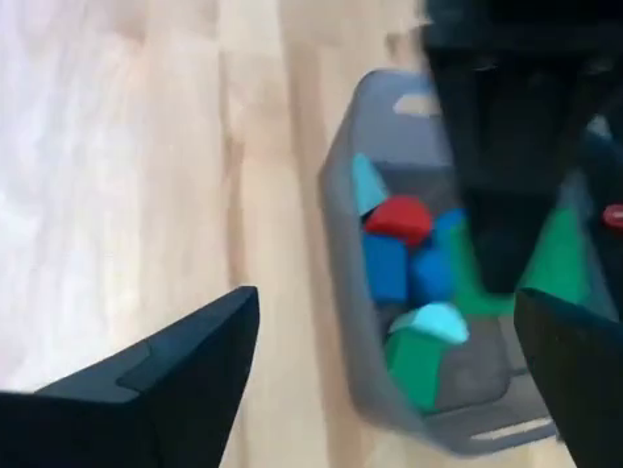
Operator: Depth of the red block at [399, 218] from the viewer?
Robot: roughly 0.260m
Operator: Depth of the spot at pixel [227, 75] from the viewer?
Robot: roughly 0.299m
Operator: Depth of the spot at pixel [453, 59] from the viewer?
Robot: roughly 0.103m
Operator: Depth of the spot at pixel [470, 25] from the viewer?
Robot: roughly 0.097m
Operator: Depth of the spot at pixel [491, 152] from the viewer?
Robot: roughly 0.114m
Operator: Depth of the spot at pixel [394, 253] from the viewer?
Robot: roughly 0.256m
